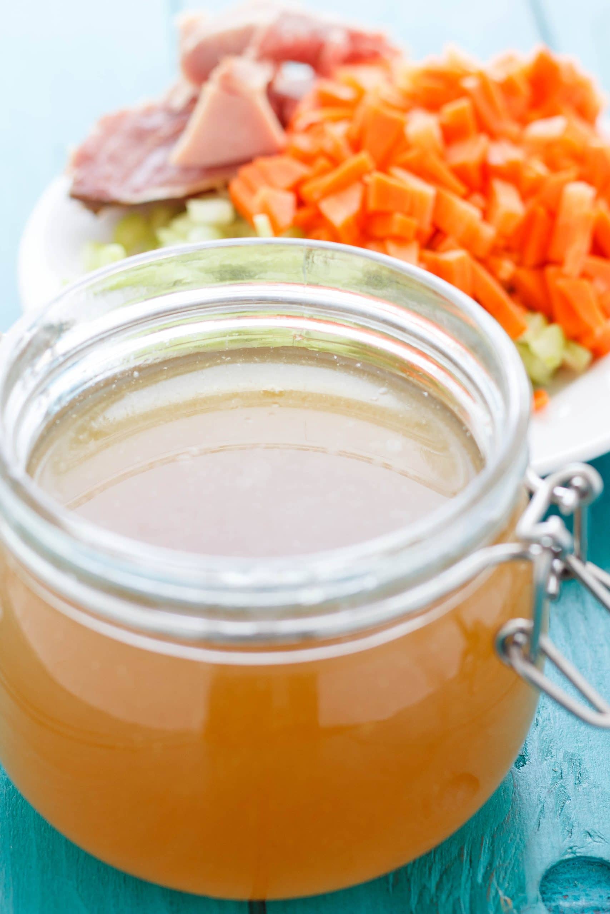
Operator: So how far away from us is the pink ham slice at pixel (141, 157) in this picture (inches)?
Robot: 19.2 in
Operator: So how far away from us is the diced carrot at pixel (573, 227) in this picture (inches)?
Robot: 17.7 in
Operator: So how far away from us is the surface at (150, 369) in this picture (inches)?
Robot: 12.6 in
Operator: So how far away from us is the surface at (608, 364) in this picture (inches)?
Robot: 17.2 in
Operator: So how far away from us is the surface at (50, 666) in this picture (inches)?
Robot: 11.0 in
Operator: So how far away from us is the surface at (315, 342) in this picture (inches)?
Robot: 12.7 in
